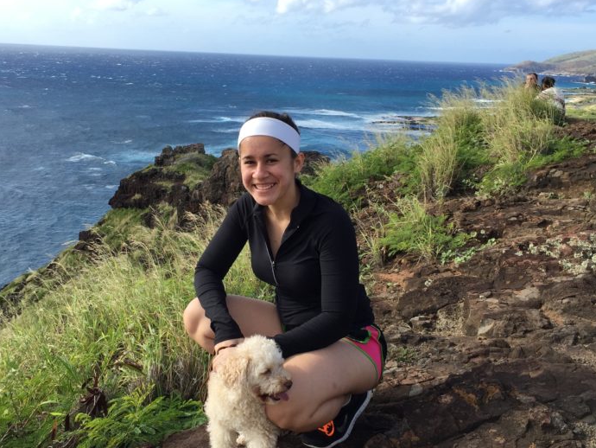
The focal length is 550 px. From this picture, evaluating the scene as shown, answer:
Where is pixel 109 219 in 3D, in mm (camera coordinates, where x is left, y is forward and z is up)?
(6941, 19945, 178)

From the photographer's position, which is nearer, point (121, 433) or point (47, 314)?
point (121, 433)

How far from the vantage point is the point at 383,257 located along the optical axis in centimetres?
601

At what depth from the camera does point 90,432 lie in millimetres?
2949

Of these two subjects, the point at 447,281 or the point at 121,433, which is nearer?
the point at 121,433

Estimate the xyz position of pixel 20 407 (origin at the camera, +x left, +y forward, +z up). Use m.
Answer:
(1.66, 3.25, -1.09)

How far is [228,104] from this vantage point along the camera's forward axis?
258 ft

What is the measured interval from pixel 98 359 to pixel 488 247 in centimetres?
375

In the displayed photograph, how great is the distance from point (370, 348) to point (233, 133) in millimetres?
49450

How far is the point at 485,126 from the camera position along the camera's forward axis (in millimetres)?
9676

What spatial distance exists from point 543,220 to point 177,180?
627 inches

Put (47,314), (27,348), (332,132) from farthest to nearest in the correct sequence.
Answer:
(332,132), (47,314), (27,348)

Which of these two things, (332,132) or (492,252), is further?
(332,132)

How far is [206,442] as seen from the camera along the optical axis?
3.00m

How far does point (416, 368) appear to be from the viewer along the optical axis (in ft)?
12.0

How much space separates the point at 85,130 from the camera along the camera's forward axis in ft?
177

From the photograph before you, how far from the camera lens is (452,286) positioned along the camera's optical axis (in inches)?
195

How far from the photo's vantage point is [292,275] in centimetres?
292

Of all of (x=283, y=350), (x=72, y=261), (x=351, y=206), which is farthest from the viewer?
(x=72, y=261)

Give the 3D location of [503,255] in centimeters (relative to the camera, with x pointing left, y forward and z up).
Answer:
(-189, 530, -28)

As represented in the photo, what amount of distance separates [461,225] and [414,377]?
298 centimetres

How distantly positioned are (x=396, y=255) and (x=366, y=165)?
3.24 metres

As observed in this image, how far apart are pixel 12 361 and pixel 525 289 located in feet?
13.5
